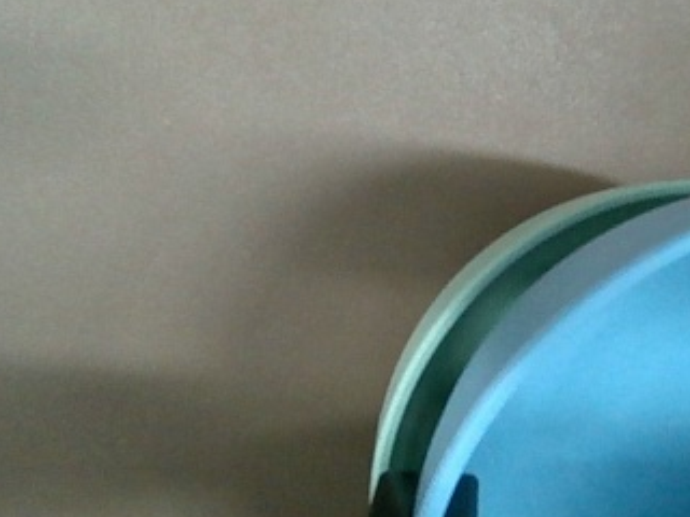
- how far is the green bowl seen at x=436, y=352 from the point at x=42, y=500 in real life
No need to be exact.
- Approx. 11cm.
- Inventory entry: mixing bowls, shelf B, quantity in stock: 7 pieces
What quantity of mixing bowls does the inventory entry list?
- 7 pieces
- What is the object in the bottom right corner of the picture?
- It looks like a blue bowl sitting inside a green one.
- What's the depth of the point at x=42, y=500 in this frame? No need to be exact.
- Approx. 22cm.
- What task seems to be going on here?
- Stacking or unstacking bowls
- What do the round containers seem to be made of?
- They seem to be made of plastic.
